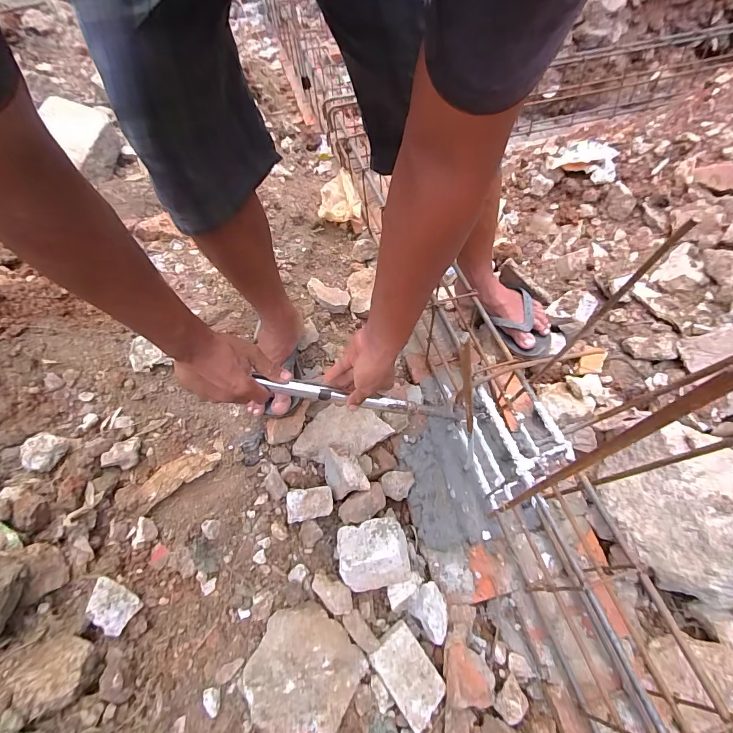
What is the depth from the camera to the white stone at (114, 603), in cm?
51.4
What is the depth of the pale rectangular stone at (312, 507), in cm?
63.1
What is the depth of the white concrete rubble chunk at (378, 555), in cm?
59.6
